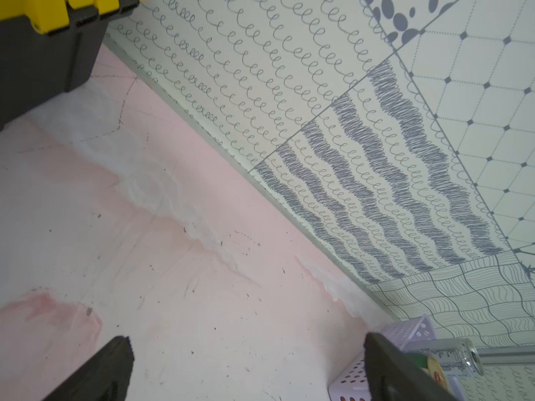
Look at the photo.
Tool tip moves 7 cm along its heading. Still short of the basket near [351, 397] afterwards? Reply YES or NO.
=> YES
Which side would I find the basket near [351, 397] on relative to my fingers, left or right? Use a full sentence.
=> In the photo, the basket near [351, 397] is found to the right of the gripper.
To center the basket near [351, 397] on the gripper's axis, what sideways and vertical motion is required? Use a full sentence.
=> The in-plane displacement from the gripper axis to the basket near [351, 397] amounts to 14.5 cm to the right and 27.9 cm down.
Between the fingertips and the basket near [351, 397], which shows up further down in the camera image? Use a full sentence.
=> The basket near [351, 397] is further down in the camera image.
